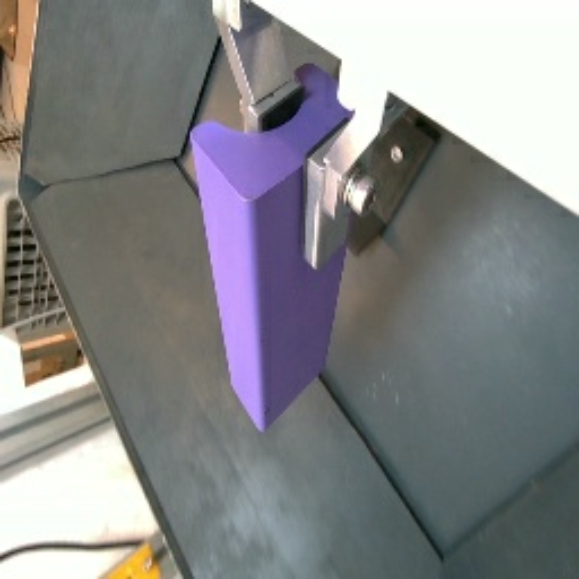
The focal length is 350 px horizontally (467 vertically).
how far away is the point at (448, 435) from the point at (19, 304)
I need it in mm. Format: JSON
=> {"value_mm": 1346}
whether the point at (476, 261) is farther from the viewer than the point at (258, 41)
Format: JSON
=> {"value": true}
Camera distance of the point at (87, 419), in mm? Format: JSON
=> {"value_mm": 450}
Judging from the image, how far is the point at (487, 274) from the point at (87, 419), in mm? Format: JSON
=> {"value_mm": 473}
Distance of the point at (487, 274) from the lens, in mm? Format: JSON
=> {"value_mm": 304}
Can you tell me whether the point at (19, 304) or the point at (448, 435) is closer to the camera? Format: JSON
=> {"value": "point at (448, 435)"}
depth from camera for the point at (408, 211)
I need it in mm. Format: JSON
=> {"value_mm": 339}
